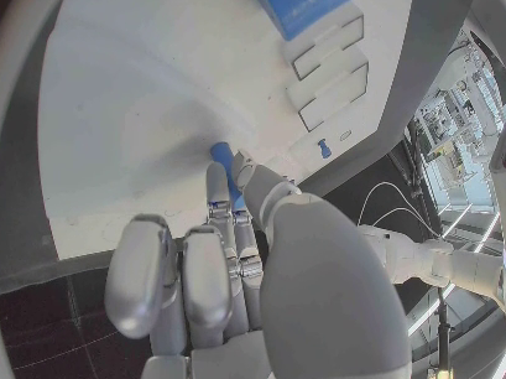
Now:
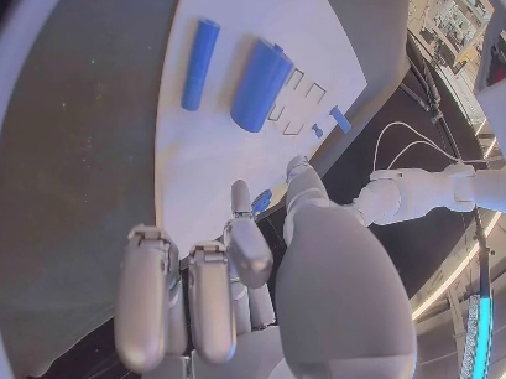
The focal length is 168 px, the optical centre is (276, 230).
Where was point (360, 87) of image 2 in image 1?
[371, 128]
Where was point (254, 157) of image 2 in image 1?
[241, 136]
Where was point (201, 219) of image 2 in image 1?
[133, 200]
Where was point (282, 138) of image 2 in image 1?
[286, 131]
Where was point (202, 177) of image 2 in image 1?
[148, 112]
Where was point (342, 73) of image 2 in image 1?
[373, 94]
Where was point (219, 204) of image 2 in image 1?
[167, 189]
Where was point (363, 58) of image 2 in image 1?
[391, 95]
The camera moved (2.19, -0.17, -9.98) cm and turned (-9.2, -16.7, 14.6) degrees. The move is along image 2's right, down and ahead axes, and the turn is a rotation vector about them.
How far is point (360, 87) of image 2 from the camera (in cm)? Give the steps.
Match in image 1: (371, 128)
Lens distortion: too large to triangulate
Depth by eye ≈ 28.5 cm
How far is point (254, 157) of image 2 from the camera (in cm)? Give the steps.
Match in image 1: (241, 136)
Lens distortion: too large to triangulate
Depth by eye ≈ 23.8 cm
